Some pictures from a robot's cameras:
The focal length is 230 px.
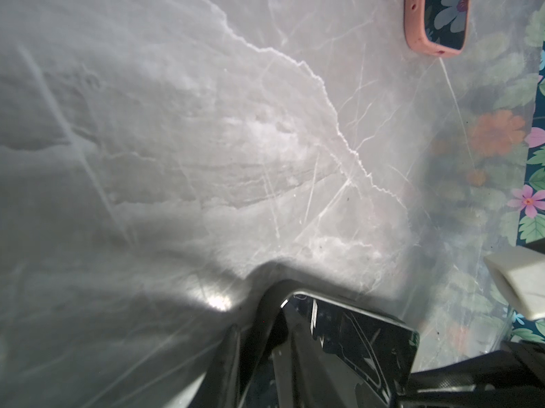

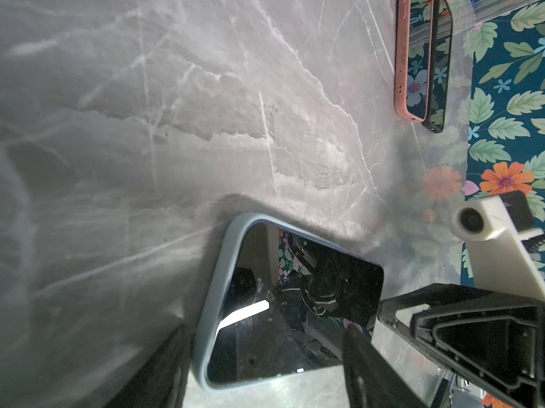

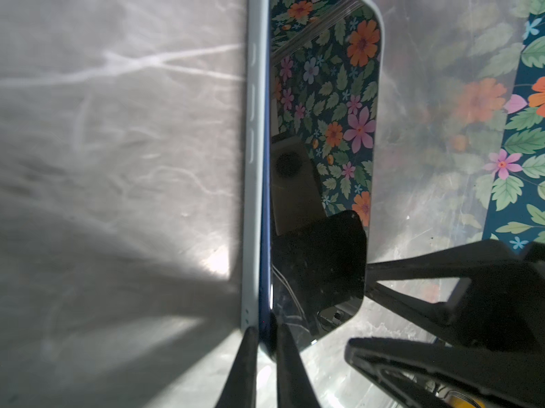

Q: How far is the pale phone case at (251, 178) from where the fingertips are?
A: 6.2 centimeters
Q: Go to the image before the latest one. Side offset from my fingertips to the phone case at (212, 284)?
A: 2.4 centimeters to the left
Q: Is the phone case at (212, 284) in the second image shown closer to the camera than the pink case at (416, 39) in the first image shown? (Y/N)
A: Y
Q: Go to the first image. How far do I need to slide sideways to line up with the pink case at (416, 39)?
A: 9.3 centimeters to the right
